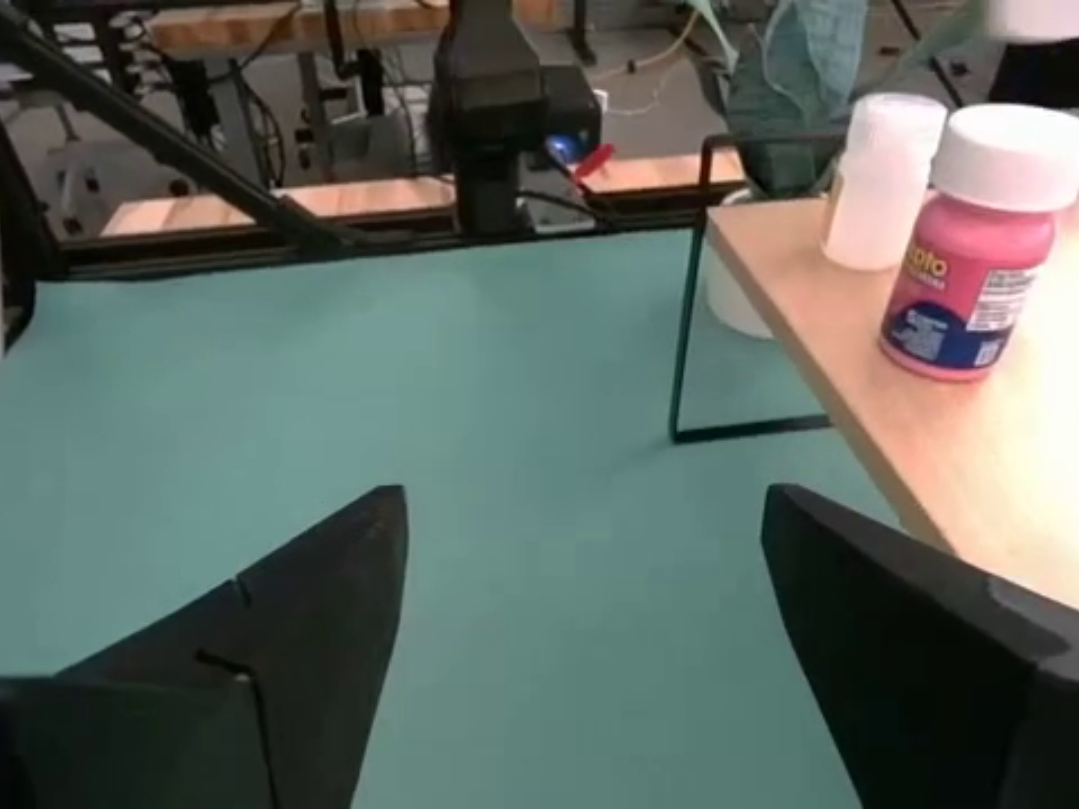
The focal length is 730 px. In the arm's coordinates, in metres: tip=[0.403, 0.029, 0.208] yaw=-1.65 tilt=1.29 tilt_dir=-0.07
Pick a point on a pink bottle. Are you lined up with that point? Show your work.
Pink bottle: at (981, 248)
Going straight down, the gripper lands: below the image
Offset right in the image ≈ 0.116 m
Offset up in the image ≈ 0.116 m
Image right, in the arm's axes = (cos(yaw), sin(yaw)) = (cos(-1.65), sin(-1.65)) = (-0.079, -0.997)
Image up, in the arm's axes = (-sin(yaw), cos(yaw)) = (0.997, -0.079)
Move = offset right × image right + offset up × image up = 0.116 × (-0.079, -0.997) + 0.116 × (0.997, -0.079) = (0.106, -0.125) m
Target = tip + move = (0.403, 0.029) + (0.106, -0.125) = (0.509, -0.096) m
Length of the move = √(0.106² + (-0.125)²) = 0.164 m
Lined up (within 0.02 m)? 0.164 ≥ 0.02, so no
